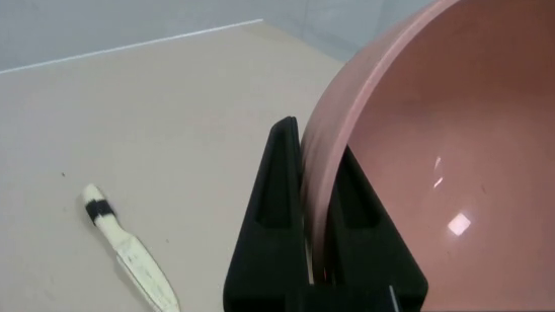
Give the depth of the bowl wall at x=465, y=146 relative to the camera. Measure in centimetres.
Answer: 15.8 centimeters
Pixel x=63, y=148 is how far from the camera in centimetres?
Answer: 47.7 centimeters
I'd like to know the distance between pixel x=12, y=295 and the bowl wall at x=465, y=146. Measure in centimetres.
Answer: 39.8 centimeters
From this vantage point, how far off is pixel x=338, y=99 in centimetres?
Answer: 9.1 centimeters
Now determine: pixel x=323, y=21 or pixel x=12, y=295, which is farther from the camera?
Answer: Pixel x=323, y=21
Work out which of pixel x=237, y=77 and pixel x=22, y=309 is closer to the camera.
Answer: Pixel x=22, y=309
